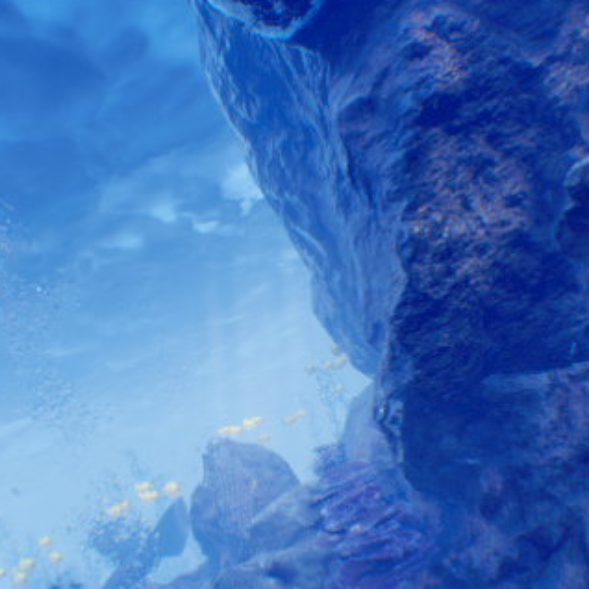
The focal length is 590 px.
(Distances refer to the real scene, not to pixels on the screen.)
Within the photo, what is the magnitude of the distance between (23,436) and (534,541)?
40162 millimetres

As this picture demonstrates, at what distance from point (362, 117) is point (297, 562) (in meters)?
6.60

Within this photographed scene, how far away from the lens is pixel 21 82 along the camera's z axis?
11.7m

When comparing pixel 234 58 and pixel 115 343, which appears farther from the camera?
pixel 115 343

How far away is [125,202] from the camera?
699 inches

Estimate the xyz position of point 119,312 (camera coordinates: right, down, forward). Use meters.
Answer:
(-7.91, 0.88, 25.95)

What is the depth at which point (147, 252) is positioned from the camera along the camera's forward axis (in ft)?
71.3

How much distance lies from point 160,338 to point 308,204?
23.1 metres

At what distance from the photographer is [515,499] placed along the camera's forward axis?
645 cm

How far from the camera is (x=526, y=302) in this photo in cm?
654

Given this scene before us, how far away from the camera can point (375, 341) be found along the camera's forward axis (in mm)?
10336

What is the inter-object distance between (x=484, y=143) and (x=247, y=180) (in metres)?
14.6

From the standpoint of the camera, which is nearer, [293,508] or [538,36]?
[538,36]

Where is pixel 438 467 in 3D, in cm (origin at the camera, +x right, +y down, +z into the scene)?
(174, 217, 732)

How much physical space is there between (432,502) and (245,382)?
57.2 meters

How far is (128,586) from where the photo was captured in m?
15.3

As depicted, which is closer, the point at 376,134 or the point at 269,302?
the point at 376,134

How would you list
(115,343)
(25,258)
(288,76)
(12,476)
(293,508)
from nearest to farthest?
(288,76)
(293,508)
(25,258)
(115,343)
(12,476)

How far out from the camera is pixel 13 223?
1584 centimetres

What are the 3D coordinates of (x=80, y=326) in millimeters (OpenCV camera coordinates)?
(-9492, 1502, 25323)

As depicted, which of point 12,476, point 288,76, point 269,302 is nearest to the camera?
point 288,76

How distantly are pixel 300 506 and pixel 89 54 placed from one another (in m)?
9.80

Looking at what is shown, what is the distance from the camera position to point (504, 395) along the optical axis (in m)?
6.82
